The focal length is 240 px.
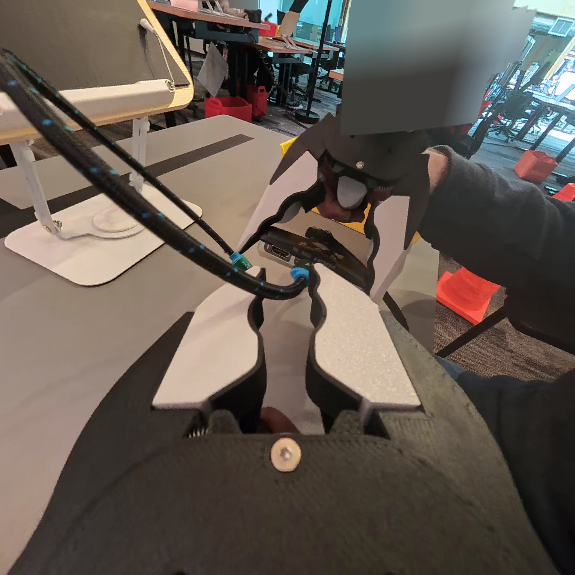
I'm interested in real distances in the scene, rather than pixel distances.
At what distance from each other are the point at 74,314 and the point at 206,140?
0.583 metres

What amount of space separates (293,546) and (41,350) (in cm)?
31.9

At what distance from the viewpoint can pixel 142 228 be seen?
0.371m

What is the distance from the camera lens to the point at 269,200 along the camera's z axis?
0.202 m

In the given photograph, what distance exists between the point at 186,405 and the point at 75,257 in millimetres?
369

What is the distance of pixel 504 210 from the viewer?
0.256 metres

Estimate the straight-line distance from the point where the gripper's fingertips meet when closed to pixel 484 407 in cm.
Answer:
31.5

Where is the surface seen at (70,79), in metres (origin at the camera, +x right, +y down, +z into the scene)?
(-0.211, -0.202, 0.234)

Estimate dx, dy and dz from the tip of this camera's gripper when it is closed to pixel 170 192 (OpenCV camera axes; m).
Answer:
(-0.122, -0.088, 0.107)

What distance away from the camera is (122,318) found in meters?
0.277

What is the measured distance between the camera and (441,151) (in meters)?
0.250

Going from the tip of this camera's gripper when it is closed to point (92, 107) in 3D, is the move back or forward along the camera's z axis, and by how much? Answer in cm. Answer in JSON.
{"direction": "forward", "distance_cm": 9.5}

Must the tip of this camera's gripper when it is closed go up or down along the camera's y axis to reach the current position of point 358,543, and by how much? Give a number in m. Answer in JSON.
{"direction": "down", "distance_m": 0.052}

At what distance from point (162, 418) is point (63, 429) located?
9.07 inches

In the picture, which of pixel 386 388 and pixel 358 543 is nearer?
pixel 358 543

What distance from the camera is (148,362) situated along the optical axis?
0.073 metres

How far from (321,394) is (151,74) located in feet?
1.383

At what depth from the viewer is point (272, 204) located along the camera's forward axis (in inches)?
7.95

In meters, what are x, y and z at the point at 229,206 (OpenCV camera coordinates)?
(-0.113, -0.157, 0.466)

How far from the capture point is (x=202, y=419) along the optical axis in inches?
2.46

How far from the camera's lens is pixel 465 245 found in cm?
28.5

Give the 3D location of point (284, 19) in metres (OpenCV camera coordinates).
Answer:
(-0.033, -3.065, 2.761)

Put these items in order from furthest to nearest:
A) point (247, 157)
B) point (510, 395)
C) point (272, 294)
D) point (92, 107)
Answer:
point (247, 157)
point (510, 395)
point (92, 107)
point (272, 294)

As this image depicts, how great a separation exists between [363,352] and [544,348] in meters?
1.866

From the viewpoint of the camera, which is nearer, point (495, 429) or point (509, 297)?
point (495, 429)

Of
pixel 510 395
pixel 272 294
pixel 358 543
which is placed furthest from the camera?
pixel 510 395
